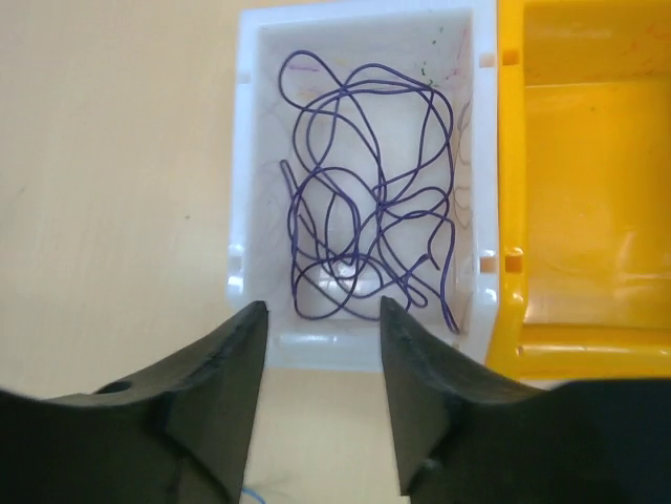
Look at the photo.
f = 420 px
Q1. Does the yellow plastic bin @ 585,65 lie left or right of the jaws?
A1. right

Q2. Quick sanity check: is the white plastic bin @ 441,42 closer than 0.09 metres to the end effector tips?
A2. nope

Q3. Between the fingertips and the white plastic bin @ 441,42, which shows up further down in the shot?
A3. the fingertips

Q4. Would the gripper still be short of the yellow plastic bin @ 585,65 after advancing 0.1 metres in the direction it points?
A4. yep

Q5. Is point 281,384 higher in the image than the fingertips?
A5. nope

